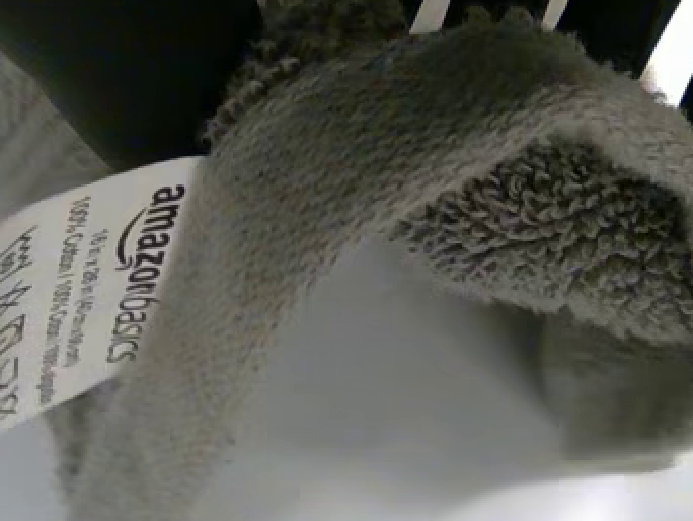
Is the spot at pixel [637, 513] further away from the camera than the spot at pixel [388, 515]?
yes

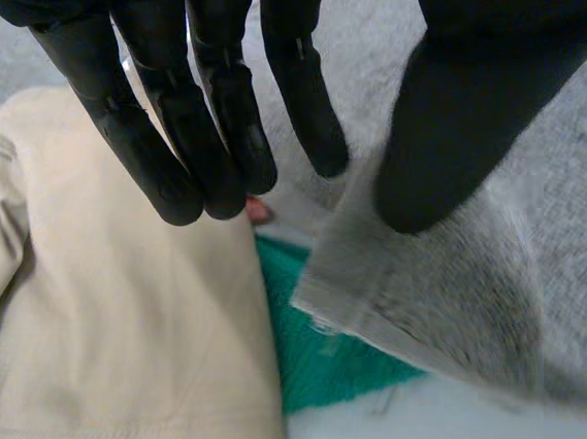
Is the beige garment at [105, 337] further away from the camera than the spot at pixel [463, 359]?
yes

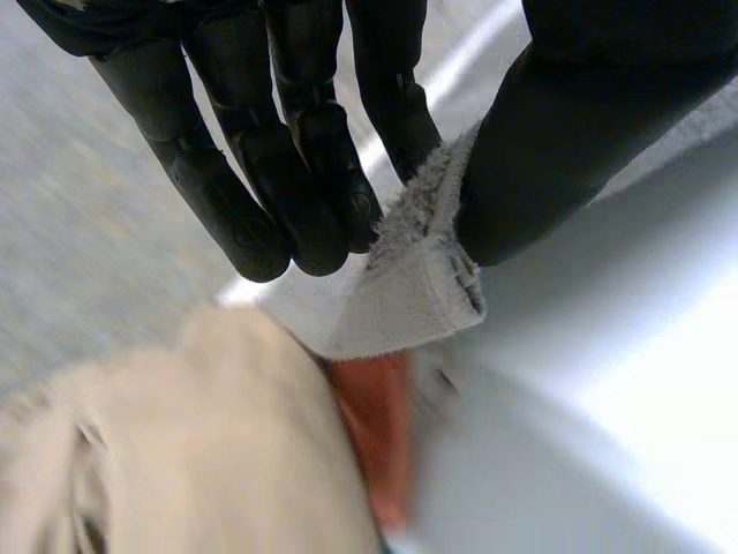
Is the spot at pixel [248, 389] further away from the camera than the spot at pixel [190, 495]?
yes

